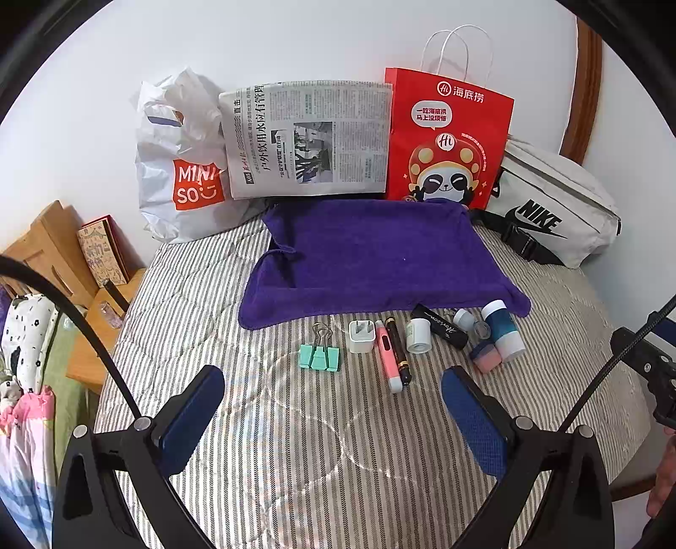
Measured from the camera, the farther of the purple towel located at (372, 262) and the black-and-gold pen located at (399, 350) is the purple towel.
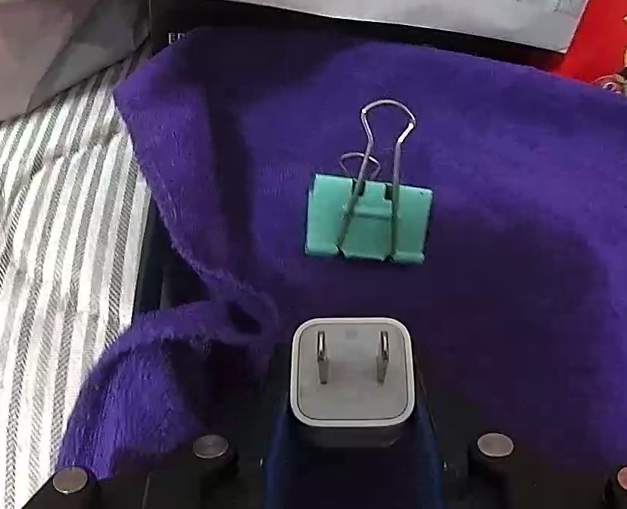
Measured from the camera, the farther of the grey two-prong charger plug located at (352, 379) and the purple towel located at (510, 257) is the purple towel.
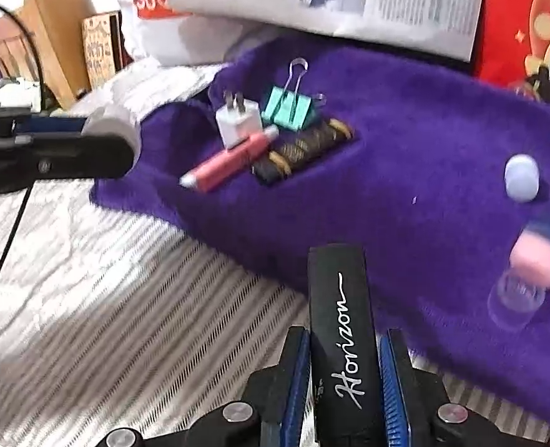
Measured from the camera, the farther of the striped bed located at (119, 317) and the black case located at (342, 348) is the striped bed.
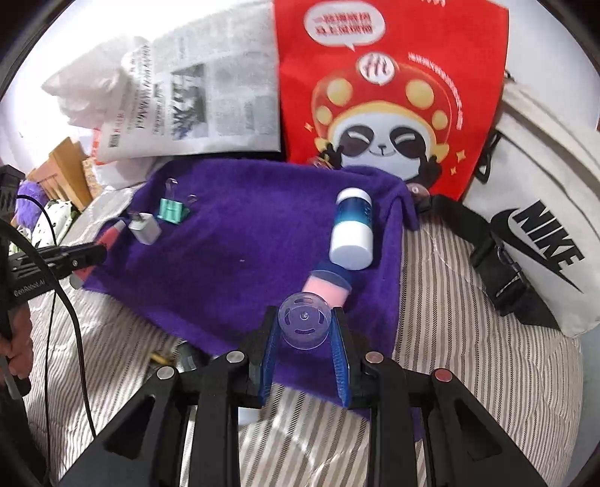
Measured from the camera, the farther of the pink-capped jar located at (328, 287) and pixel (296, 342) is the pink-capped jar located at (328, 287).
